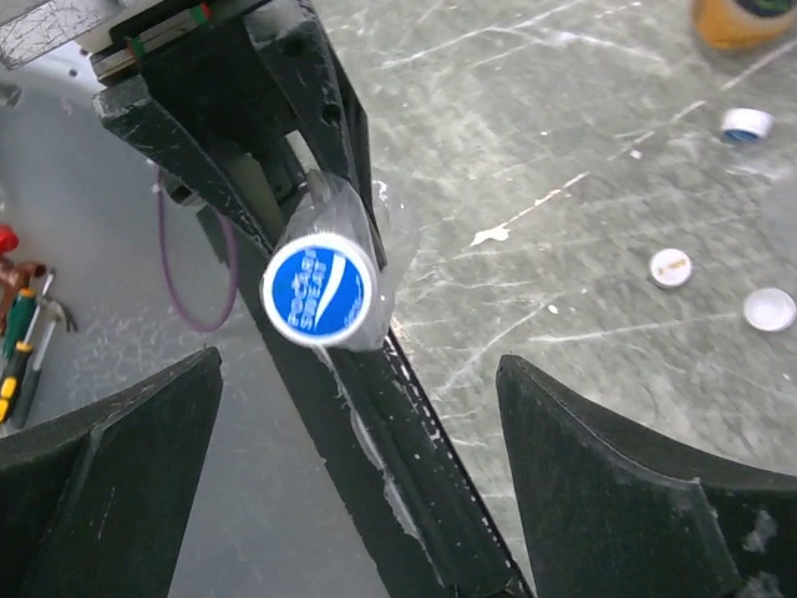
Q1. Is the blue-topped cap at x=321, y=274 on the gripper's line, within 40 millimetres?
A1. Yes

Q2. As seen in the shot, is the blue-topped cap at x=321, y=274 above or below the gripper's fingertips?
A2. Above

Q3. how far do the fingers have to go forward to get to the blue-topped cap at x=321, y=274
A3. About 14 millimetres

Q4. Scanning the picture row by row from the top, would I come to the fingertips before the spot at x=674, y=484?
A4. Yes

